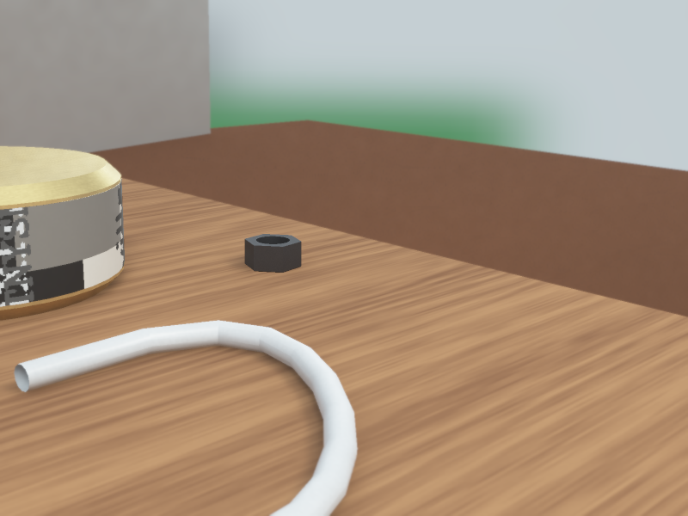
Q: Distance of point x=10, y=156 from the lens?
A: 27.6 centimeters.
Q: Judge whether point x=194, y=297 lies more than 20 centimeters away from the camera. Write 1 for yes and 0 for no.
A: 1
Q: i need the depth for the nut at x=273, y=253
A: 28.6 centimeters.
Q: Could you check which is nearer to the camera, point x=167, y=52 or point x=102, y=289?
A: Point x=102, y=289.
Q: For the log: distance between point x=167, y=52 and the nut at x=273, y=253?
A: 508.9 centimeters.
